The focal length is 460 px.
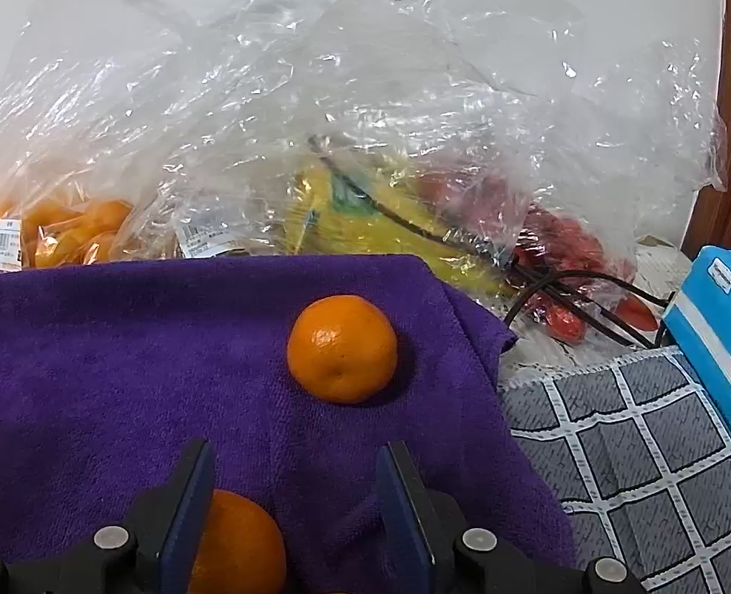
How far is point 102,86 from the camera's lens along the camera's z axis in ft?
0.81

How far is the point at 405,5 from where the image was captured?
0.16 meters

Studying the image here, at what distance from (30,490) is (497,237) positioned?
0.25 metres

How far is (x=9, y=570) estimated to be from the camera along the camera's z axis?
0.05 meters

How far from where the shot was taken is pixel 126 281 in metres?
0.20

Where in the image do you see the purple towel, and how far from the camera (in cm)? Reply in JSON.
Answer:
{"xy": [65, 366], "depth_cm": 18.4}

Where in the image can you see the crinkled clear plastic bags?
[250,78]

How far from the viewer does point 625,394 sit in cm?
19.2

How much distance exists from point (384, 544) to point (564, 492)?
0.249ft

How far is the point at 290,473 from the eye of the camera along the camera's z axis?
0.500ft

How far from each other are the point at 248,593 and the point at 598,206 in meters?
0.29

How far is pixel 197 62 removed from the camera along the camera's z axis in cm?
25.6

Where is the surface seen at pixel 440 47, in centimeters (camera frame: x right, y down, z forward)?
(3.6, -10.9, 17.7)

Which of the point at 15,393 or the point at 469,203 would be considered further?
the point at 469,203

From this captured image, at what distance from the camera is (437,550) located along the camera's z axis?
0.238ft

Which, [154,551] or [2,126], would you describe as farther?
[2,126]

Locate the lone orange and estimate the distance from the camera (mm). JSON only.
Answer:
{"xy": [342, 349], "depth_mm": 161}

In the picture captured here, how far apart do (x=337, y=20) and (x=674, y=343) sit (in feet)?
0.83

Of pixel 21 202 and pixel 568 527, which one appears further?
pixel 21 202

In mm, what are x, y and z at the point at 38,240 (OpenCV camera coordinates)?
(-207, -41, 235)
